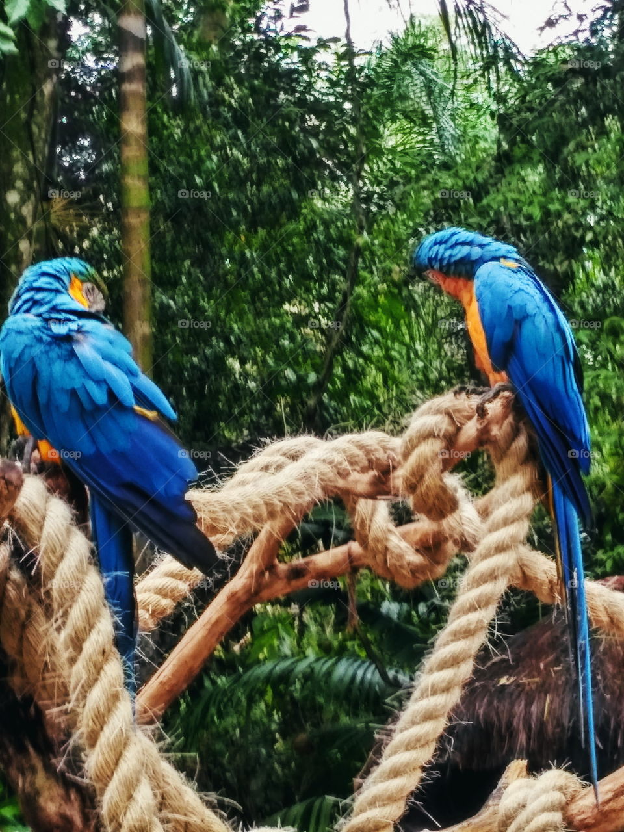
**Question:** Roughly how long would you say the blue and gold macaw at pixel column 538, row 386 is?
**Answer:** 81 cm, roughly.

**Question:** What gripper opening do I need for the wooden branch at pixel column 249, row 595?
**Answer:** Looks like 5 cm.

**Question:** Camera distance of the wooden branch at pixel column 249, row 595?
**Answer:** Looks like 192 cm.

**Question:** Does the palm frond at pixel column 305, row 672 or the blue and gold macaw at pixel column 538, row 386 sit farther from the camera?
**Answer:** That's the palm frond.

